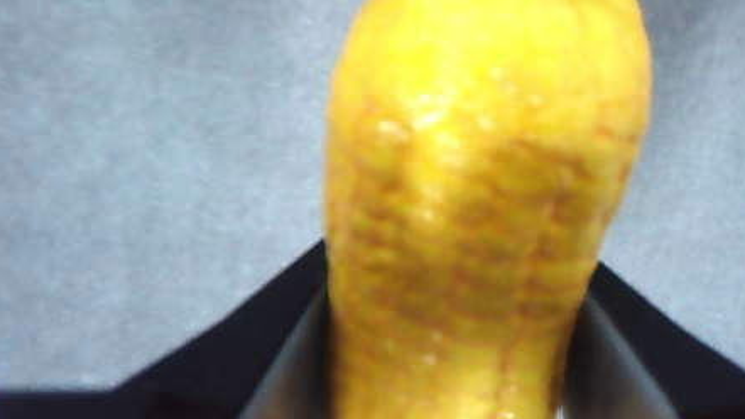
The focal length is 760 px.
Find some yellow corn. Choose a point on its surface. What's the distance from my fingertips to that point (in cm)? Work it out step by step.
Where the fingertips would meet: at (462, 288), depth ≈ 12.3 cm
Yellow corn: at (494, 75), depth ≈ 8.6 cm
Forward = object depth − fingertip depth = 8.6 − 12.3 = -3.7 cm
Right of the fingertips ≈ 0.3 cm
Down from the fingertips ≈ -3.3 cm
Distance = √(forward² + right² + down²) = √((-3.7)² + 0.3² + (-3.3)²) = 5.0 cm
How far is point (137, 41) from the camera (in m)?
0.271
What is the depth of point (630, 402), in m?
0.090
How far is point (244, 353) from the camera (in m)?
0.088
